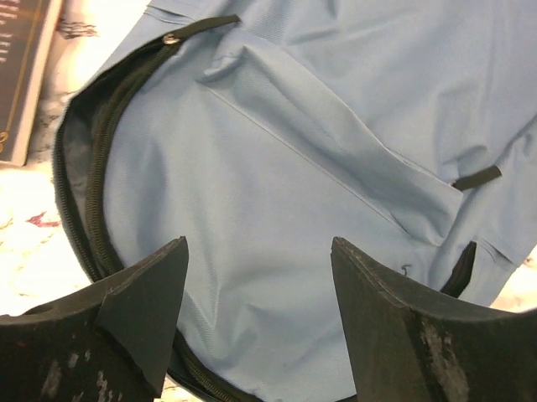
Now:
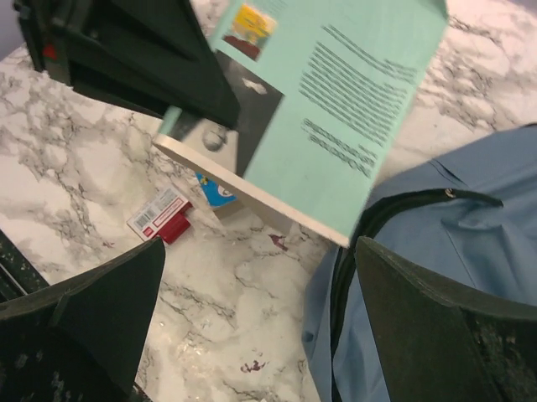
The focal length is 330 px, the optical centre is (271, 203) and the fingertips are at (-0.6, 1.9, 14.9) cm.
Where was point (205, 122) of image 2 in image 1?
out of view
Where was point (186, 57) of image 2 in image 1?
out of view
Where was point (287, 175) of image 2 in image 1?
out of view
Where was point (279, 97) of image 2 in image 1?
out of view
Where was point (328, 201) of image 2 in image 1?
out of view
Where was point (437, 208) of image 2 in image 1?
[176, 68]
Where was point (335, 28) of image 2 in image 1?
out of view
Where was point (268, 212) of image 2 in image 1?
out of view
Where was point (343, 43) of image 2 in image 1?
out of view
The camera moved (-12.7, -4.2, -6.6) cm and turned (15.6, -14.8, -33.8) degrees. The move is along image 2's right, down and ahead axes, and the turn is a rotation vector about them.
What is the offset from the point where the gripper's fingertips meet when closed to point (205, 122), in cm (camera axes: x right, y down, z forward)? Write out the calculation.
Same point in image 1: out of view, so can't triangulate
Depth ≈ 17.0 cm
Right of the camera = (x - centre x) * depth / focal length = (205 - 271) * 17.0 / 330 = -3.4 cm
Down from the camera = (y - centre y) * depth / focal length = (122 - 203) * 17.0 / 330 = -4.2 cm
Offset = (right, down, depth) - fingertips = (-3.4, -4.2, 17.0) - (-0.6, 1.9, 14.9) = (-2.8, -6.1, 2.1) cm
Is that point where the fingertips would close? no
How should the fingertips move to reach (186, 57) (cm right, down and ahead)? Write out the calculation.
Same point in image 1: out of view, so can't triangulate
Depth ≈ 15.9 cm
Right of the camera = (x - centre x) * depth / focal length = (186 - 271) * 15.9 / 330 = -4.1 cm
Down from the camera = (y - centre y) * depth / focal length = (57 - 203) * 15.9 / 330 = -7.0 cm
Offset = (right, down, depth) - fingertips = (-4.1, -7.0, 15.9) - (-0.6, 1.9, 14.9) = (-3.5, -8.9, 1.0) cm
Is that point where the fingertips would close? no
